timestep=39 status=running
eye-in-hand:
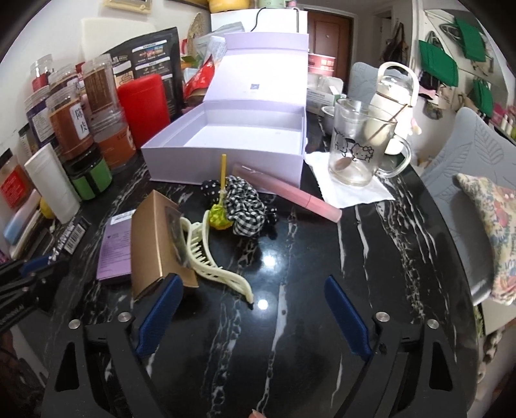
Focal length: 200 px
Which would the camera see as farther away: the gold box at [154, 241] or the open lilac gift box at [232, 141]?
the open lilac gift box

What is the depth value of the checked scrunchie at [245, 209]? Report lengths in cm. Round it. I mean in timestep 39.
16 cm

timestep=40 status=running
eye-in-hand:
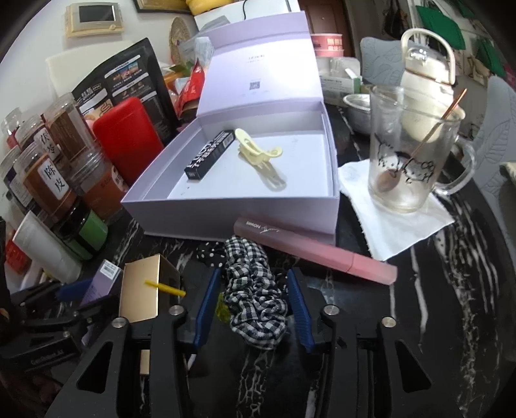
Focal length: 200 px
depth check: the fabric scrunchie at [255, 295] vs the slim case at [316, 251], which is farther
the slim case

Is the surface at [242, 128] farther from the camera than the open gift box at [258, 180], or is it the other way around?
the surface at [242, 128]

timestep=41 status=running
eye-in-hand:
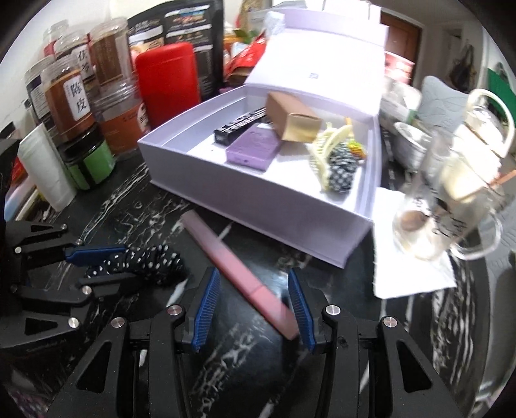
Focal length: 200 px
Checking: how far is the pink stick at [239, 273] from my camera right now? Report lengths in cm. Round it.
14 cm

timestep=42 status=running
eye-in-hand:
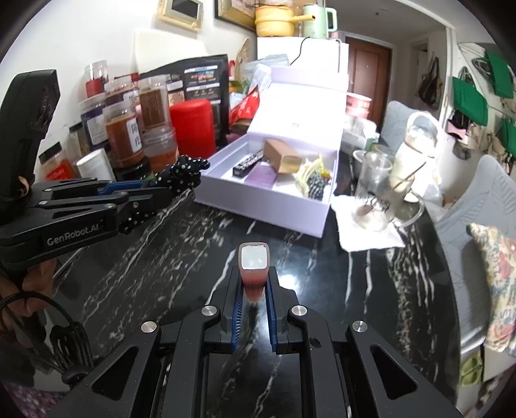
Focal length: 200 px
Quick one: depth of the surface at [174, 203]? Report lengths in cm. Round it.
34 cm

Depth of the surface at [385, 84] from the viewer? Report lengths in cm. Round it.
238 cm

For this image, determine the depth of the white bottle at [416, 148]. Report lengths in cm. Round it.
27 cm

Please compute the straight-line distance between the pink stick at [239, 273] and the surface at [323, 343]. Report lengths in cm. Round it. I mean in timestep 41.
8 cm

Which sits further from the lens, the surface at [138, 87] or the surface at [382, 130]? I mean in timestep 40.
the surface at [138, 87]

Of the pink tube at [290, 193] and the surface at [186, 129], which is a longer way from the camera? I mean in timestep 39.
the surface at [186, 129]

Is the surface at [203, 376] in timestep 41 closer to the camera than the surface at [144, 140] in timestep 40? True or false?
true

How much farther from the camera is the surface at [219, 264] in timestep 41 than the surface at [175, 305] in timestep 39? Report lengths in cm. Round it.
4 cm

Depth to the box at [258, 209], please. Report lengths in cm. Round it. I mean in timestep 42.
29 cm

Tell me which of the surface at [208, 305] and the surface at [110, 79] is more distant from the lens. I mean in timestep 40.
the surface at [110, 79]

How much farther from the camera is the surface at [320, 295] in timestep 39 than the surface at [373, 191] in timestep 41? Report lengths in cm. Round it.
3 cm

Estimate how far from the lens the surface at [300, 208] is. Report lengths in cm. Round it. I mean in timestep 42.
26 cm

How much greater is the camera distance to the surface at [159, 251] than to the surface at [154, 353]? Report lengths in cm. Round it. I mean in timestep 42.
21 cm

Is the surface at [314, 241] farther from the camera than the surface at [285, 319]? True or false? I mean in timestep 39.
true

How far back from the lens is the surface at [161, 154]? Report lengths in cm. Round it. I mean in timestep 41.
16 cm

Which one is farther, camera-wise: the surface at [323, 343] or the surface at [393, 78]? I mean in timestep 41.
the surface at [393, 78]

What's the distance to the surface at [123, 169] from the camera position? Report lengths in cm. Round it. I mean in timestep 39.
30 cm

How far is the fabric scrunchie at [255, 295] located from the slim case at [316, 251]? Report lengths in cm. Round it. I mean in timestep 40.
6 cm

